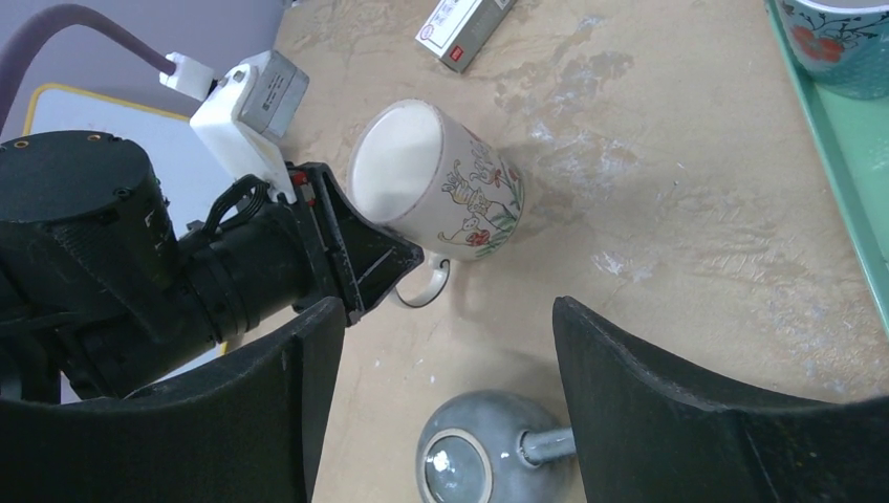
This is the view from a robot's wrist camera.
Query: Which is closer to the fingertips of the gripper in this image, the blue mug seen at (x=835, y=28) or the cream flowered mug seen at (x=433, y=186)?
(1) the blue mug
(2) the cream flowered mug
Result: 2
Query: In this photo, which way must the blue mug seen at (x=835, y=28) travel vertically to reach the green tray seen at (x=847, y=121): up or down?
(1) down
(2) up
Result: 1
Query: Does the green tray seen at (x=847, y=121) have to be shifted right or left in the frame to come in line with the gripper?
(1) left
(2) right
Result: 1
